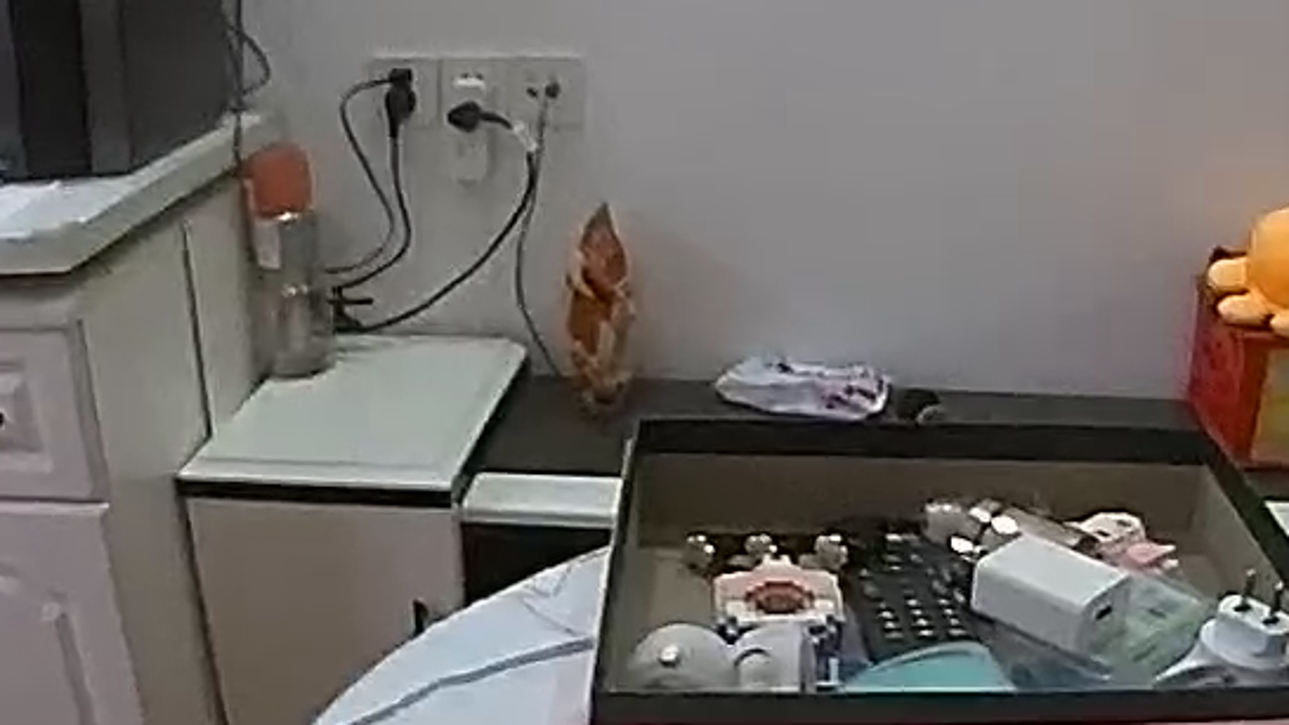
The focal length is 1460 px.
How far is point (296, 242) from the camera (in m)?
1.578
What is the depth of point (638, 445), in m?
0.684
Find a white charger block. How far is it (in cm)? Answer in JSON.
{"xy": [1032, 584], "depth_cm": 55.0}
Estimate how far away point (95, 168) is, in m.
1.330
